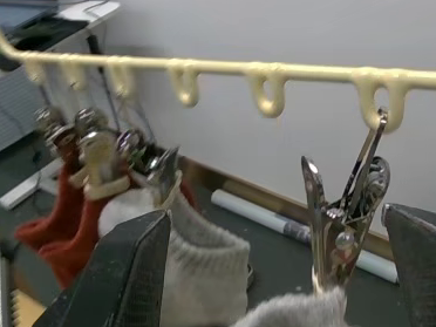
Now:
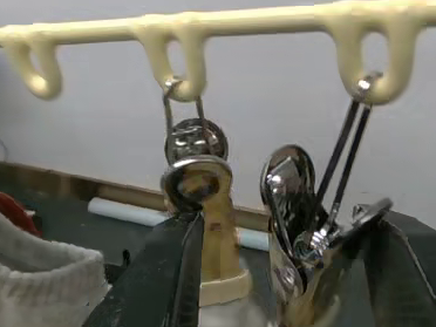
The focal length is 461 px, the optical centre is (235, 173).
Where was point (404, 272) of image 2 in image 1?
on the gripper
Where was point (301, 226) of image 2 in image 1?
on the gripper
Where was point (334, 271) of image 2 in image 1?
on the gripper
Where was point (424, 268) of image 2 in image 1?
on the gripper
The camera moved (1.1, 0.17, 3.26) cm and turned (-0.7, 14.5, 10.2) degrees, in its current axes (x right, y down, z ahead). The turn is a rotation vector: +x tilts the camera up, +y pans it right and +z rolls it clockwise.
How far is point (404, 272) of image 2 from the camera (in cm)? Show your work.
In image 1: it moves with the camera, so can't triangulate
Depth ≈ 7.8 cm
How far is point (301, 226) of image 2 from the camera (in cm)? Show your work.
In image 1: it moves with the camera, so can't triangulate
Depth ≈ 9.9 cm
